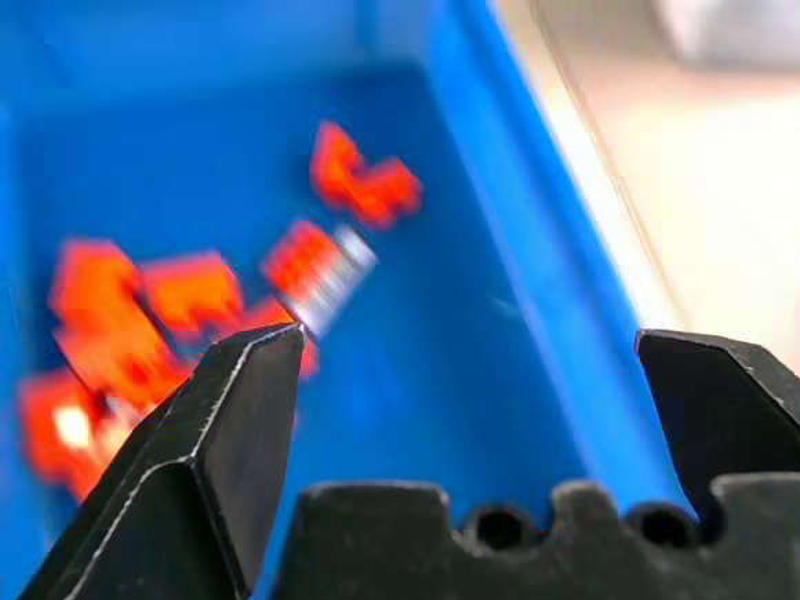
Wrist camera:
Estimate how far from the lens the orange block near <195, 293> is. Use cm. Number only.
21.8
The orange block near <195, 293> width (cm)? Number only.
3.4
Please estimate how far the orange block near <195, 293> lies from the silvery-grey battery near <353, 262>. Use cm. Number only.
6.7
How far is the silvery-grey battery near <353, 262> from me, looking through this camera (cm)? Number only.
24.4
